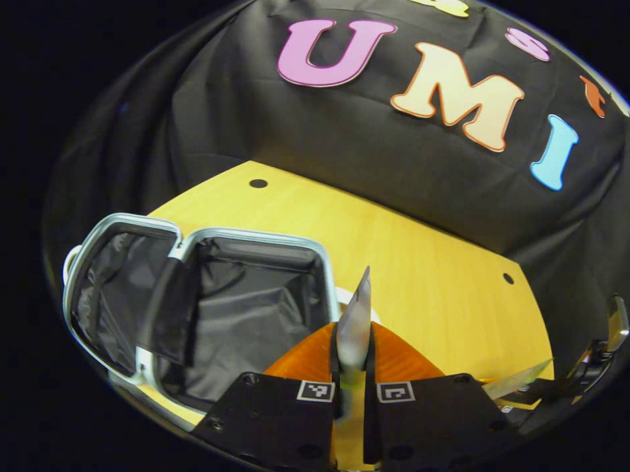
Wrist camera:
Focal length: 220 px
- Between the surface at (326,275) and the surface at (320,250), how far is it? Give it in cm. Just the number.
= 5.7
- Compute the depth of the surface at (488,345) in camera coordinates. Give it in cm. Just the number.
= 27.7
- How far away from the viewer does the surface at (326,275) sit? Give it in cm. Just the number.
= 29.3
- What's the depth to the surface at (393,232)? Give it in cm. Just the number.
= 53.9
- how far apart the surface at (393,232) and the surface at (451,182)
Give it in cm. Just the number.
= 23.5
